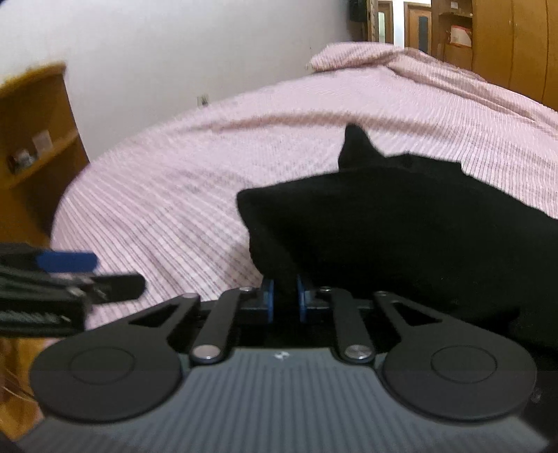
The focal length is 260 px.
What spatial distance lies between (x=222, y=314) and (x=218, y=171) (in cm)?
29.0

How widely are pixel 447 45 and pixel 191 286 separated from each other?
3411 mm

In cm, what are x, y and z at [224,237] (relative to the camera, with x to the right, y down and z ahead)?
(-5.8, 1.5, 25.0)

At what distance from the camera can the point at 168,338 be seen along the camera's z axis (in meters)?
0.06

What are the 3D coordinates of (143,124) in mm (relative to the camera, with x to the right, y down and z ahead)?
(-861, -600, 1364)

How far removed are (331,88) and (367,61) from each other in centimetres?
46.9

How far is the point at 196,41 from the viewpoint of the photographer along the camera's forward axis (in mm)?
1360

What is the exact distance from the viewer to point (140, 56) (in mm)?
1131

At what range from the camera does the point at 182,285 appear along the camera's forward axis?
0.21 m

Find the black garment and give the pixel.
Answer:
[401,227]

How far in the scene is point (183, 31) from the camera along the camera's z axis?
1.25 meters

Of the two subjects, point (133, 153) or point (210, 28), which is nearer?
point (133, 153)

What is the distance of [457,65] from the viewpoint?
6.680 feet

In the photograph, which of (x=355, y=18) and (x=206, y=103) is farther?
(x=355, y=18)

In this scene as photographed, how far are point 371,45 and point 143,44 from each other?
126.9cm

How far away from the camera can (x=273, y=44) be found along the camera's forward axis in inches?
72.96

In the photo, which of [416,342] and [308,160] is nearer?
[416,342]

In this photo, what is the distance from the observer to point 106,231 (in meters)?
0.28
